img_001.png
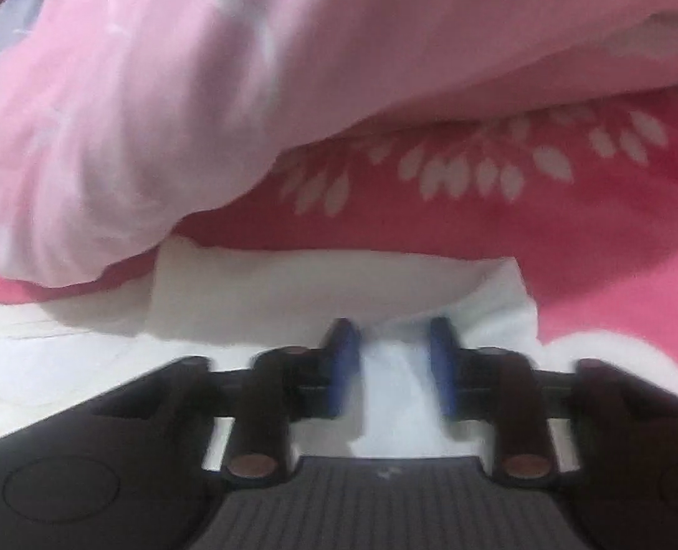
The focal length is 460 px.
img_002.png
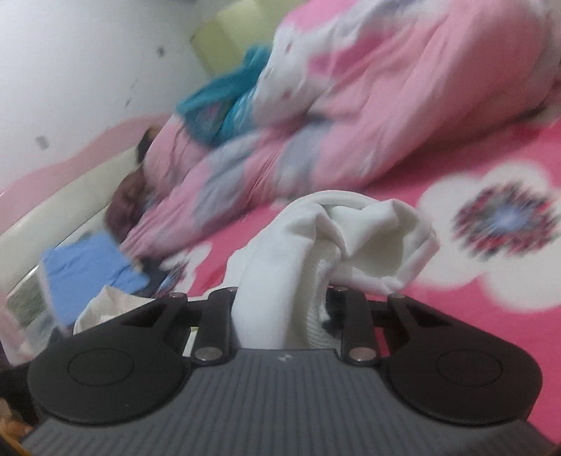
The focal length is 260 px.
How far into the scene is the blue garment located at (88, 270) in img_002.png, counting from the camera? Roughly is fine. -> approximately 49 centimetres
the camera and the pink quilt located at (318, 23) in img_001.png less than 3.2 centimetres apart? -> no
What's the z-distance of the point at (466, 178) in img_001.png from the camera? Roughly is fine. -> approximately 19 centimetres
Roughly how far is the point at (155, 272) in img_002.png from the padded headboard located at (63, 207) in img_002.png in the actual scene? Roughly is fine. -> approximately 74 centimetres
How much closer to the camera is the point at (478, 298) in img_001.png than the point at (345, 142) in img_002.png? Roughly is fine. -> 28 centimetres
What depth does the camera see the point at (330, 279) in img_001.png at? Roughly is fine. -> approximately 18 centimetres
